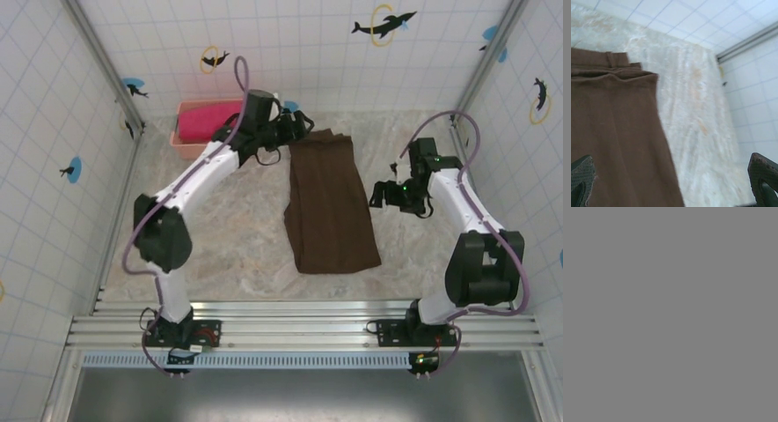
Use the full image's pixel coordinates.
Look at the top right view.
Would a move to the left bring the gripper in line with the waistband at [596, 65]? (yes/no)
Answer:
yes
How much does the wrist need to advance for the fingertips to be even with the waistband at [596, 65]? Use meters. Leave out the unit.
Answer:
0.244
